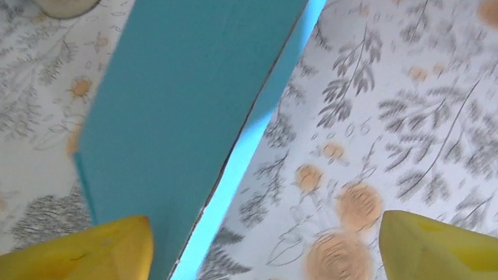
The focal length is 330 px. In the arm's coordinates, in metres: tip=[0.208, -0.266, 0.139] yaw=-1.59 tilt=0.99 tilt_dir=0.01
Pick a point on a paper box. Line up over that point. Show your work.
Paper box: at (229, 2)
Going straight down, the gripper lands at: (275, 269)
Error right in the image ≈ -0.012 m
Error up in the image ≈ 0.081 m
Image right, in the arm's axes = (cos(yaw), sin(yaw)) = (cos(-1.59), sin(-1.59)) = (-0.019, -1.000)
Image up, in the arm's axes = (-sin(yaw), cos(yaw)) = (1.000, -0.019)
Move = error right × image right + error up × image up = -0.012 × (-0.019, -1.000) + 0.081 × (1.000, -0.019) = (0.081, 0.010) m
New position = tip + move = (0.208, -0.266) + (0.081, 0.010) = (0.289, -0.256) m
Distance to move = √(0.081² + 0.010²) = 0.082 m
Lined up already (within 0.02 m)? 0.082 ≥ 0.02, so no
